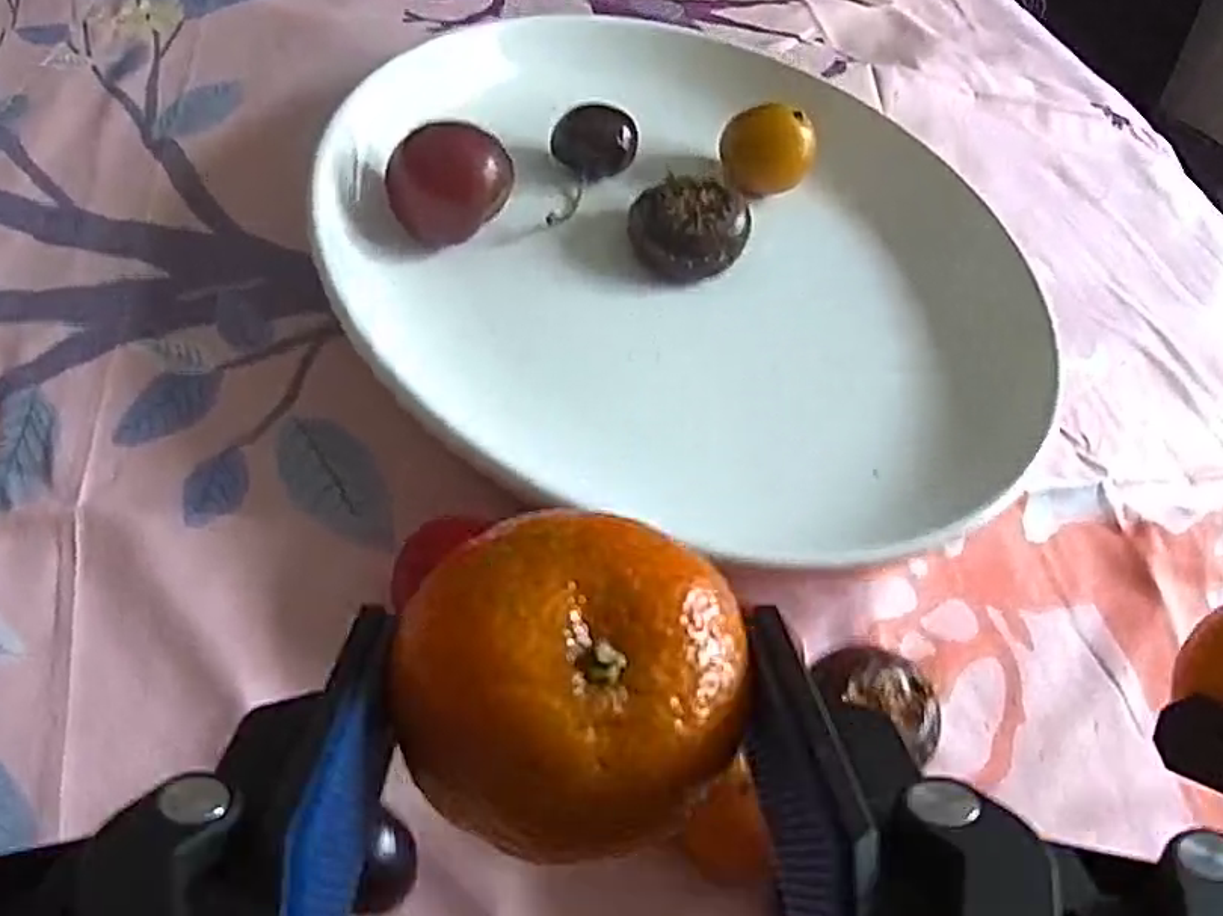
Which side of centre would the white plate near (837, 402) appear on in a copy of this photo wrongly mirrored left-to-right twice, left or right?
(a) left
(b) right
(b) right

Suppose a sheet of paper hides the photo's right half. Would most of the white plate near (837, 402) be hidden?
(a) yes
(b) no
(a) yes

